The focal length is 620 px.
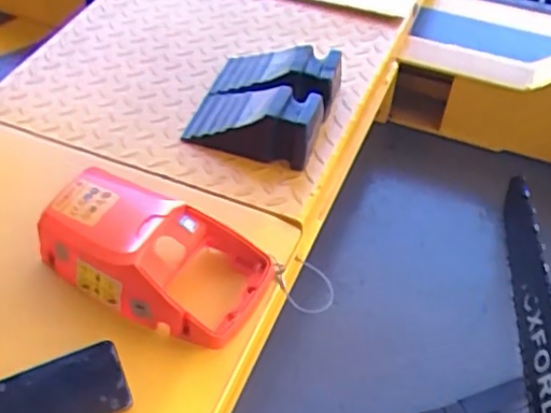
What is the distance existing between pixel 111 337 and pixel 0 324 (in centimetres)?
14.5

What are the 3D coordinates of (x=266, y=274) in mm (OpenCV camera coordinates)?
(-10, 72, 662)

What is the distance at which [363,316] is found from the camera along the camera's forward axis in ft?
2.899

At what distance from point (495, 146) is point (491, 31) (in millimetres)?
328

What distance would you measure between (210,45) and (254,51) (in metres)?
0.084

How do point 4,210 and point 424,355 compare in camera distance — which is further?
point 424,355

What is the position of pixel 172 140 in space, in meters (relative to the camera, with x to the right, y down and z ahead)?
(-0.139, -0.089, 0.841)

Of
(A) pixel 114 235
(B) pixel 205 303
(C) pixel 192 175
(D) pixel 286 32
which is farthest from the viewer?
(D) pixel 286 32

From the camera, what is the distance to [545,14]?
130.7 centimetres

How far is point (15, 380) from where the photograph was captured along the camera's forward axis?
0.591 metres

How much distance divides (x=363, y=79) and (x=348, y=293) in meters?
0.312

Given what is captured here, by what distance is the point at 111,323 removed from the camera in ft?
2.143

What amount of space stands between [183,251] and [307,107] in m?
0.243

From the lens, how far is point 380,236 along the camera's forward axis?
98.3 cm

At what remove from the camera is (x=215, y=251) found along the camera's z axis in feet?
2.308

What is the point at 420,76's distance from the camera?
1.022 m

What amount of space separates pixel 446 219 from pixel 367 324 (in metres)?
0.239

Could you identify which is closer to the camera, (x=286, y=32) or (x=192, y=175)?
(x=192, y=175)

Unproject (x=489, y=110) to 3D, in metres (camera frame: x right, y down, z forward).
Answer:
(0.348, -0.157, 1.018)

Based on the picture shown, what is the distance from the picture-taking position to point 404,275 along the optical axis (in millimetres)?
930

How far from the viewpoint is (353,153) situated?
873 millimetres

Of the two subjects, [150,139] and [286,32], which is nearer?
[150,139]

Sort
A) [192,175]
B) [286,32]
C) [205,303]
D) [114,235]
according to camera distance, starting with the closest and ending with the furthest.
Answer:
[114,235] < [205,303] < [192,175] < [286,32]
